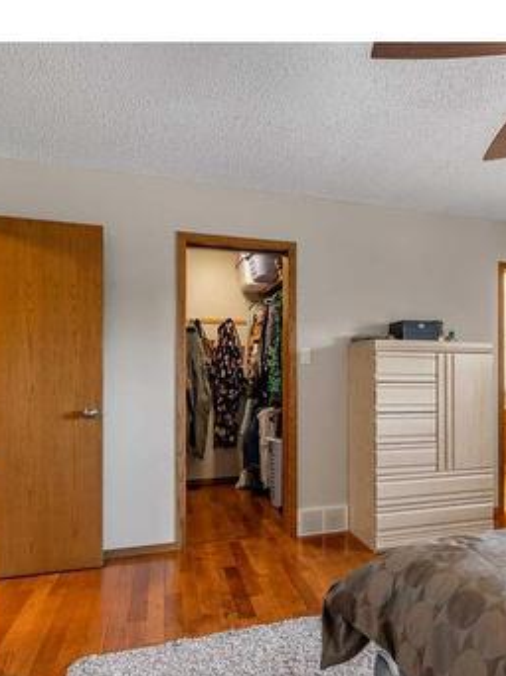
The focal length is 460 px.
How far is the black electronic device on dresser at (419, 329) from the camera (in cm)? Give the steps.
Edge pixels: (387, 330), (443, 330)
Actual size ~ 37.2 cm
Size in the image = 443 - 387 = 56 px
Depth = focal length * actual size / size in the image = 460 * 37.2 / 56 = 305.6 cm
